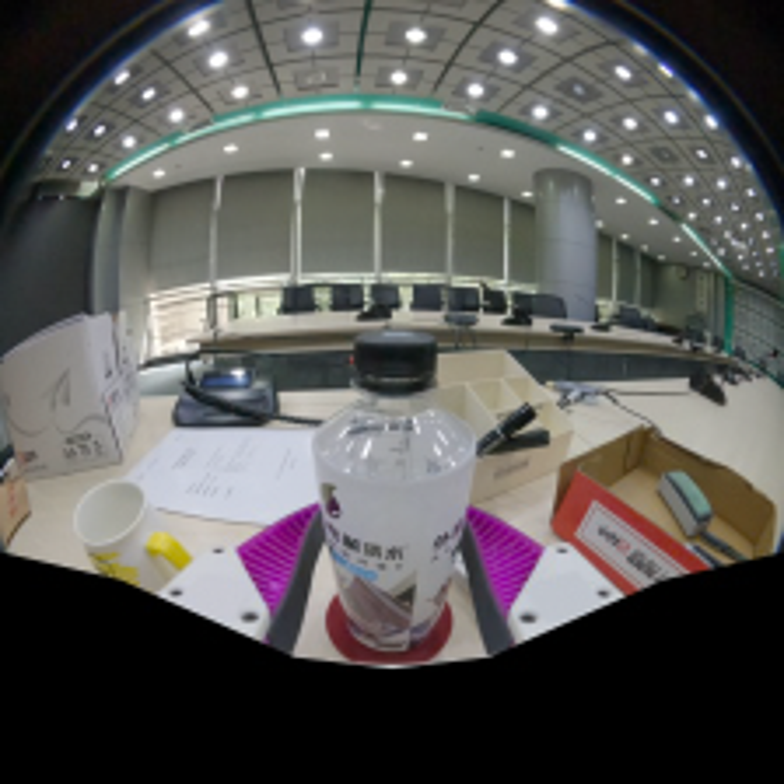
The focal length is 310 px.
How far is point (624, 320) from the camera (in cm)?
295.0
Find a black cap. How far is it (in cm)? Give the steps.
Pixel: (386, 362)
Endpoints: (355, 362), (435, 362)
Size in the image = 435 − 355 = 80 px
True size ≈ 2.7 cm
Depth = focal length × true size / size in the image = 310 × 2.7 / 80 = 10.5 cm
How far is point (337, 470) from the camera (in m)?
0.10
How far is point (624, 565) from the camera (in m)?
0.16
